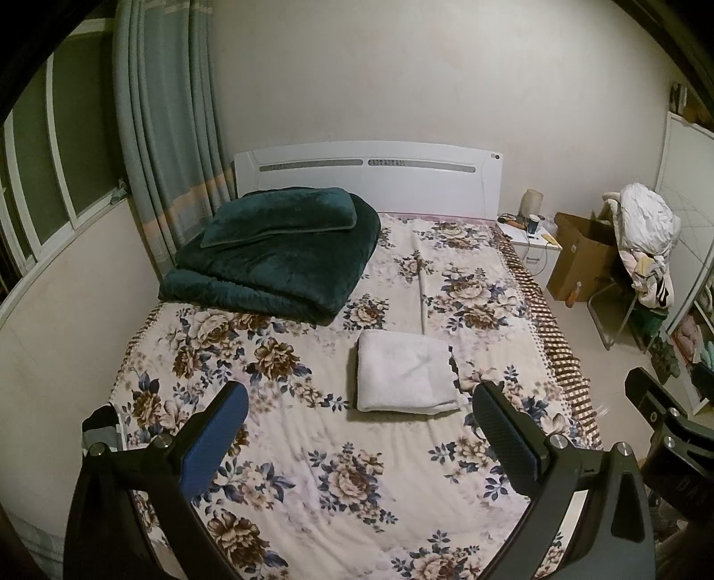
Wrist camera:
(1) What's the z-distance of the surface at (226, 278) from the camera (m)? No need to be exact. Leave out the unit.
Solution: 0.99
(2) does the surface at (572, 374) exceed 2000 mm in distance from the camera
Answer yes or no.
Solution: no
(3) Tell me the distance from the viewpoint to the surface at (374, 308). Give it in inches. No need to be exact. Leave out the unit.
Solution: 40
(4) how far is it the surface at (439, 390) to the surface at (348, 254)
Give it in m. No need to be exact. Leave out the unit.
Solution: 0.63
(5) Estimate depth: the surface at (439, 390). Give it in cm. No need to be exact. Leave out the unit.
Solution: 66
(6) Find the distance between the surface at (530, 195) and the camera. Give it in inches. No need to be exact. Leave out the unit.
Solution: 63
